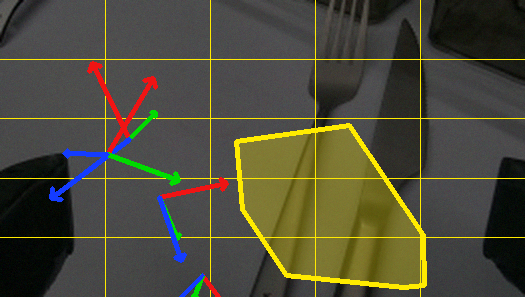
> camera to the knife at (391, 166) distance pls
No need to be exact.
approx. 7 inches
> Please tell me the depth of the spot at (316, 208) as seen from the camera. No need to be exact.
approx. 7 inches
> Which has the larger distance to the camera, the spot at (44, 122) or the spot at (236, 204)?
the spot at (44, 122)
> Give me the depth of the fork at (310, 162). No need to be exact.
approx. 7 inches
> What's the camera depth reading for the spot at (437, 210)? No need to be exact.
approx. 6 inches
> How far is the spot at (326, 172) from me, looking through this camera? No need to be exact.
approx. 7 inches
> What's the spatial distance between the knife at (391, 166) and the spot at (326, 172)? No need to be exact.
approx. 1 inch
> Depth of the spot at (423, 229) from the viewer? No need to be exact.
approx. 6 inches
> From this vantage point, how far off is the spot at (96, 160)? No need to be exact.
approx. 8 inches
